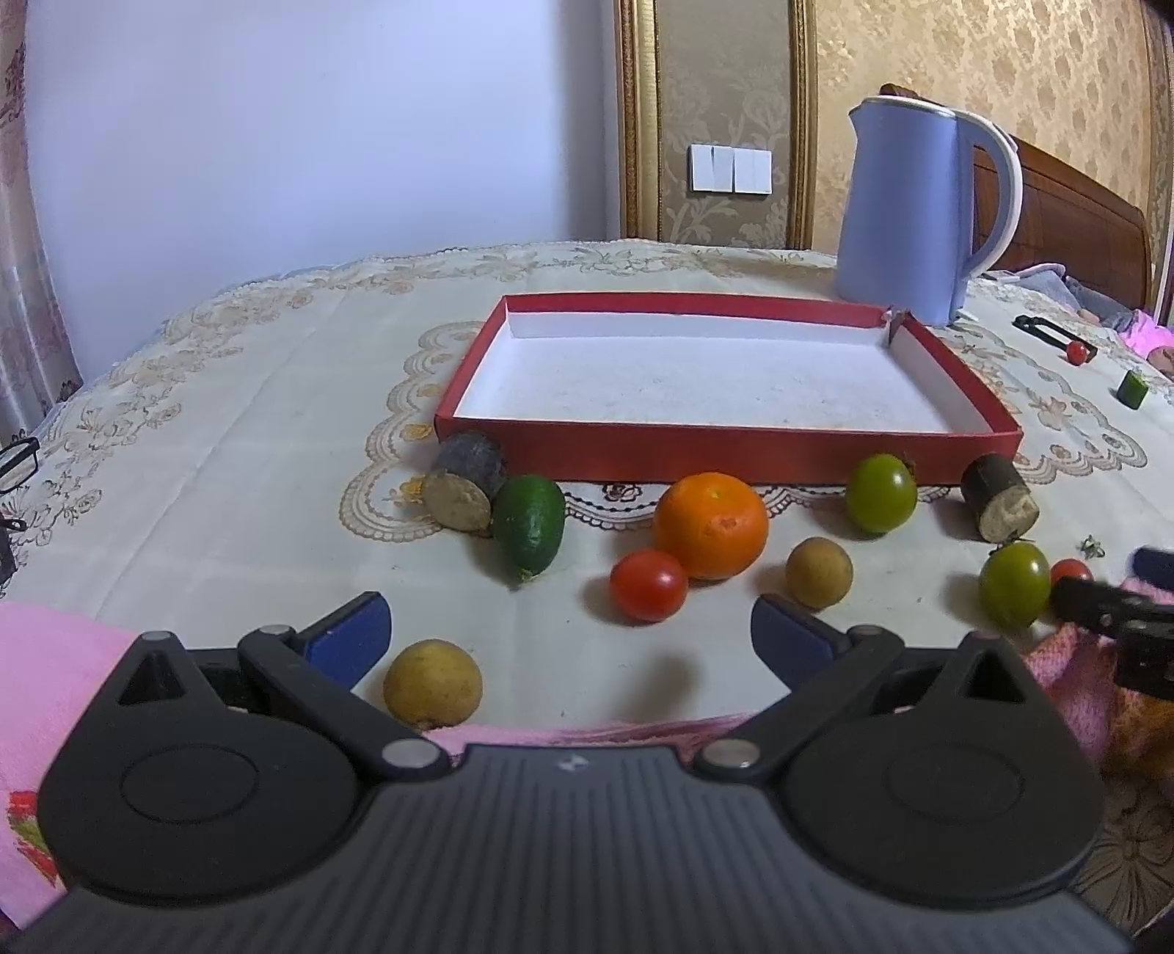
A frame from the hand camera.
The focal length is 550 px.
How do the small cucumber located at (x=532, y=505) and the red tray located at (x=588, y=385) compare, which is closer to the camera? the small cucumber
Please tell me the depth of the yellow fruit located at (x=434, y=680) as seen from the camera. (in mm) Roughly is fine. 142 mm
Estimate how far from the lens the blue kettle located at (x=907, y=236) is. (in mm) Roughly is fine. 418 mm
distance camera the red tomato located at (x=650, y=584)
(in mm) Roughly is fine. 177 mm
how long the small cucumber located at (x=532, y=505) is, in mm? Roughly is fine. 40 mm
To pick up the small cucumber located at (x=532, y=505), how wide is it across, in mm? Roughly is fine. 27 mm
How wide is the red tomato located at (x=650, y=584), for grasping purposes, in mm? Roughly is fine. 26 mm
What distance is there between the blue kettle located at (x=907, y=236) and the red tomato located at (x=650, y=584), in mm? Roughly is fine. 457 mm
